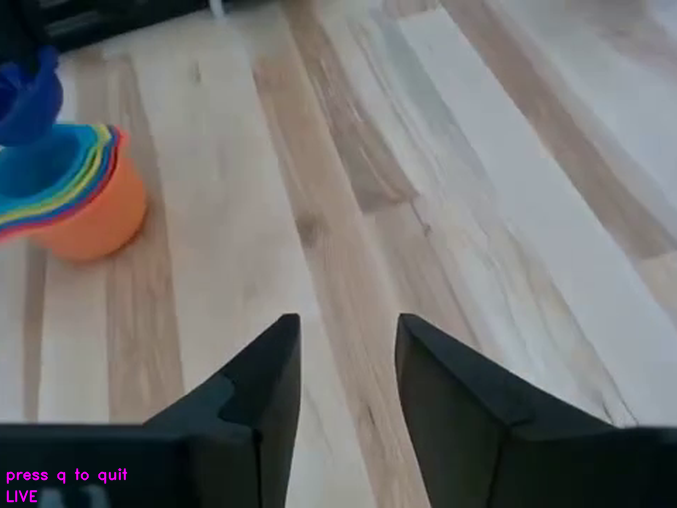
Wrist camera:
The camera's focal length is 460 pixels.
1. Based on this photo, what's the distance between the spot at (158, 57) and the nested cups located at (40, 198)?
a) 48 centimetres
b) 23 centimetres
b
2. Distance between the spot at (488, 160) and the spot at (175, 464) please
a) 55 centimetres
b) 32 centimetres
b
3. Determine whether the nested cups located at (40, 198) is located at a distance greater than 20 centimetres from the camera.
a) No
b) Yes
b
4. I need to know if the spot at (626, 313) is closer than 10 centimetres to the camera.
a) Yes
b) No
b
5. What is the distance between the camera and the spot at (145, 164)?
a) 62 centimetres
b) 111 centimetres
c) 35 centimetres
c
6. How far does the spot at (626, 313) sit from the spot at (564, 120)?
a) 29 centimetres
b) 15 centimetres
b
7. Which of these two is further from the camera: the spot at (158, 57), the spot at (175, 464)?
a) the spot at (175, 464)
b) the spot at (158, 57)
b
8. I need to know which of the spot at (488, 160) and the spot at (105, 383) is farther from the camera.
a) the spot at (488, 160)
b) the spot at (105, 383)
a
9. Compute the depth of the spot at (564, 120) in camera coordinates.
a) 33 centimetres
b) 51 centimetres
a
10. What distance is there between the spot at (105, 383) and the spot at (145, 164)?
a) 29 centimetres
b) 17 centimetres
b
